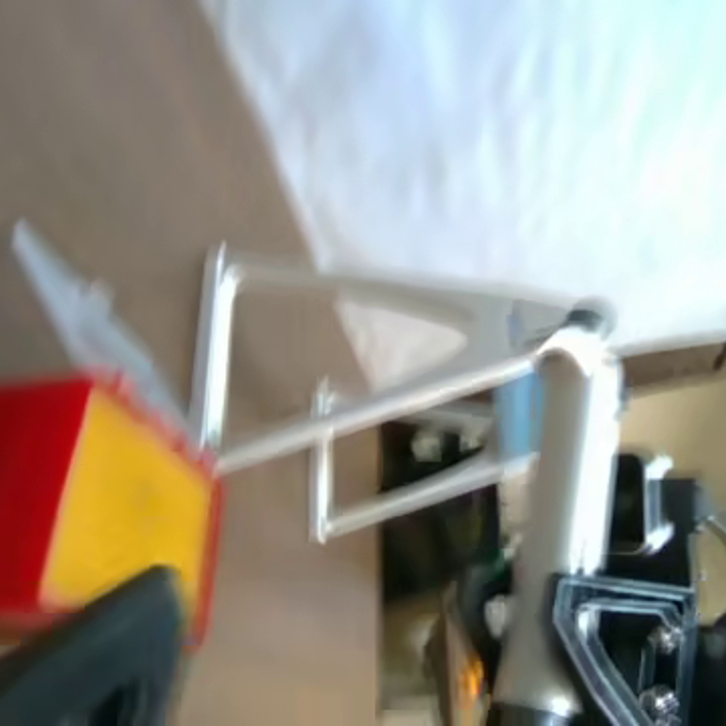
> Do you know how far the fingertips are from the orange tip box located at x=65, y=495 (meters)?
0.181 m
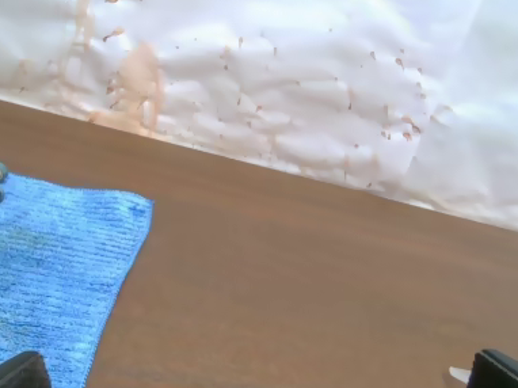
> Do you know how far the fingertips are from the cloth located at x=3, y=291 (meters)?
0.274 m
